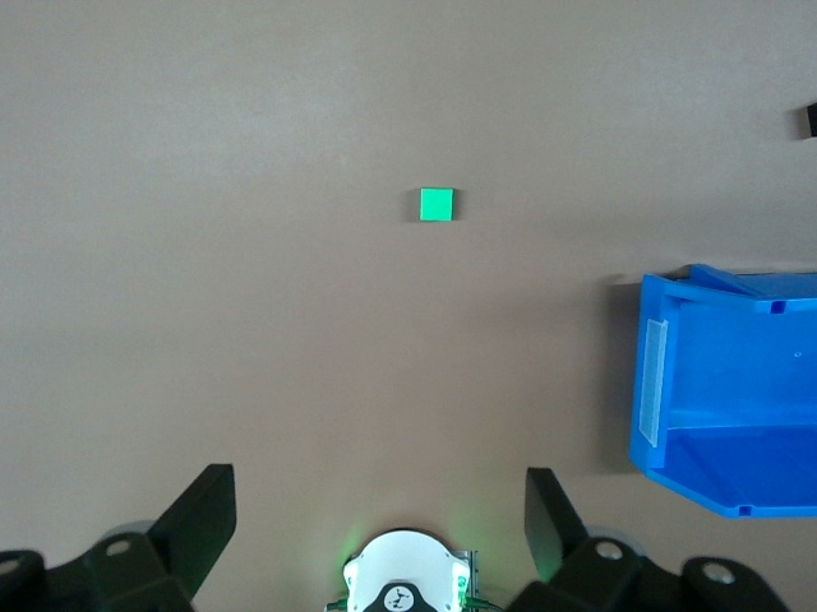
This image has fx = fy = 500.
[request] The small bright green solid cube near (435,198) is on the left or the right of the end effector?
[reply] right
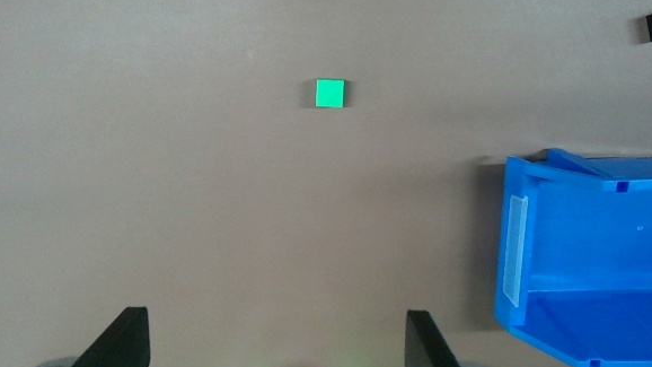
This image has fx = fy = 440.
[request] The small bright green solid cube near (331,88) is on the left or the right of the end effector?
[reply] right
